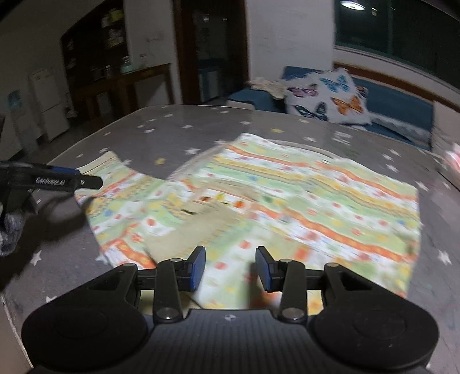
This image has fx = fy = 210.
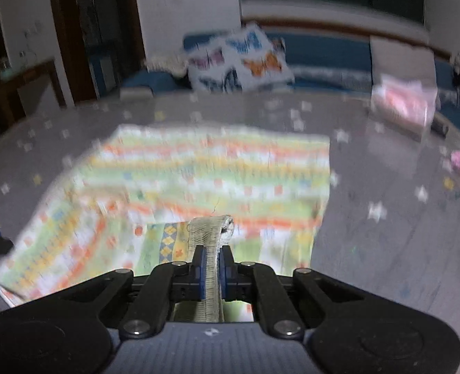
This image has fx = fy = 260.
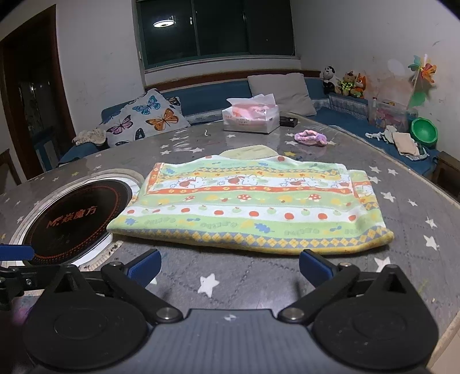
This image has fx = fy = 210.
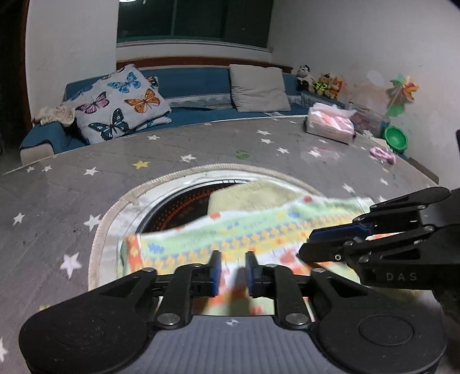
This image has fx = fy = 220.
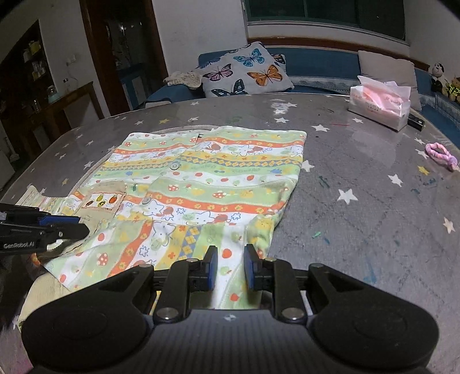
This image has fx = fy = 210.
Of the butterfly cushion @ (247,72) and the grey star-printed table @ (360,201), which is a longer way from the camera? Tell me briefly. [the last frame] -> Probably the butterfly cushion.
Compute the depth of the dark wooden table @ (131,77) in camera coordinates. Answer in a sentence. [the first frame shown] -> The camera is 1.73 m from the dark wooden table @ (131,77).
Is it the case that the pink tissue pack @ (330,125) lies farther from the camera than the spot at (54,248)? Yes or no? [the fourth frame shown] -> Yes.
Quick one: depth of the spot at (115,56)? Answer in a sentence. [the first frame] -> Its depth is about 2.36 m.
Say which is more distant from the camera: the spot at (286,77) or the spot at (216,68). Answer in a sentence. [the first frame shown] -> I'd go with the spot at (216,68).
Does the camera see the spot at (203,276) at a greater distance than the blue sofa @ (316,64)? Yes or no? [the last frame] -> No.
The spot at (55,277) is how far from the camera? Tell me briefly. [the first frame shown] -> About 0.18 m from the camera.
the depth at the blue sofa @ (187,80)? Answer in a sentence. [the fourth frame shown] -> The depth is 1.67 m.
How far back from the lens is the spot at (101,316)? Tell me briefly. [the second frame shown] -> 0.06 m from the camera.
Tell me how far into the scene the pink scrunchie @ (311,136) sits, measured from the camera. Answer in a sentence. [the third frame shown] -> That's 0.40 m.
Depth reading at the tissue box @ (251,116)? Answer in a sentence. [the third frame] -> It's about 0.48 m away.
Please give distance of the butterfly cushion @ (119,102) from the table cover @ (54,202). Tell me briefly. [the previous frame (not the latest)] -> Roughly 1.20 m in a straight line.
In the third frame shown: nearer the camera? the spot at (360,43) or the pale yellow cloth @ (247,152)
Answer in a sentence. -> The closer one is the pale yellow cloth @ (247,152).
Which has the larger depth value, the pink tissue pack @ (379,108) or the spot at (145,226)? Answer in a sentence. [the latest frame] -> The pink tissue pack @ (379,108) is farther.
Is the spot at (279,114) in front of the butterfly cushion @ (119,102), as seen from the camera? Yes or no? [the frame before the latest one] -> No.
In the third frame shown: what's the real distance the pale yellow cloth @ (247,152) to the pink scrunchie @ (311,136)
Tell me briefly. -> About 0.15 m.
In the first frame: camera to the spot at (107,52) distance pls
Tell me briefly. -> Approximately 2.37 m.
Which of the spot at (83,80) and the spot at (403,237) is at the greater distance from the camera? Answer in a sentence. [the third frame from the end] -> It's the spot at (83,80).
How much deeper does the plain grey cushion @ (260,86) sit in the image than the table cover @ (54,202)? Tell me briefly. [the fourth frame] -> Just about 1.66 m.
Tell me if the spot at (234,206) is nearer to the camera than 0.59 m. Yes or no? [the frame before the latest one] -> Yes.
